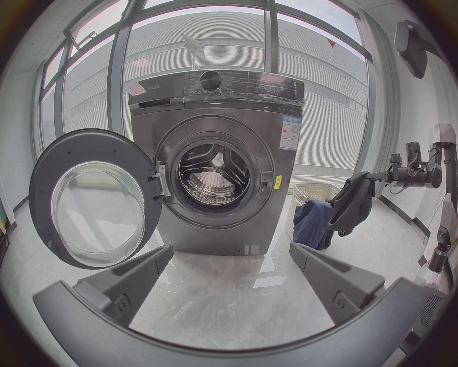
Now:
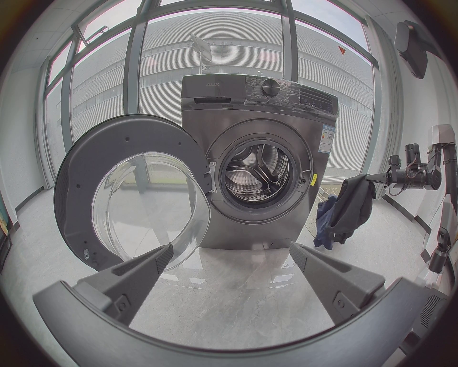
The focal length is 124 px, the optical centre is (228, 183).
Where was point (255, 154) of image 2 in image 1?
[222, 154]
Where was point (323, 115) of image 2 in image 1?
[281, 104]
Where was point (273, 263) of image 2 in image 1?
[241, 271]
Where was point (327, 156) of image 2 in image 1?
[293, 154]
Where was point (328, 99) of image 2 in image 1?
[290, 85]
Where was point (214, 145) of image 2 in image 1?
[161, 148]
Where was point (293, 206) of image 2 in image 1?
[257, 211]
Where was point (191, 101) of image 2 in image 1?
[137, 107]
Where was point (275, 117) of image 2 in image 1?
[219, 112]
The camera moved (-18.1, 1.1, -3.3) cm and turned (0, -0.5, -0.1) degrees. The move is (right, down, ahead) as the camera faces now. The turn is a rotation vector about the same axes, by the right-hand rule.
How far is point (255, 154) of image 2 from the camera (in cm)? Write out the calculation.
Same point in image 1: (222, 154)
Lens distortion: small
With the camera's turn undone = (222, 154) rotated by (0, 0.5, 0.1) degrees = (223, 154)
Disparity in x = 223 - 255 = -32 px
Pixels from centre = 223 - 228 = -5 px
Depth = (focal length · move right - pixels from centre · move ahead) / disparity = (124 · (-18.1) - (-5) · (-3.3)) / (-32) = (-2244.4 - 16.5) / (-32) = -2260.9 / (-32) = 70.7 cm
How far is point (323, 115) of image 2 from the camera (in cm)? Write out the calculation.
Same point in image 1: (281, 104)
Lens distortion: too large to triangulate
Estimated depth ≈ 35.0 cm
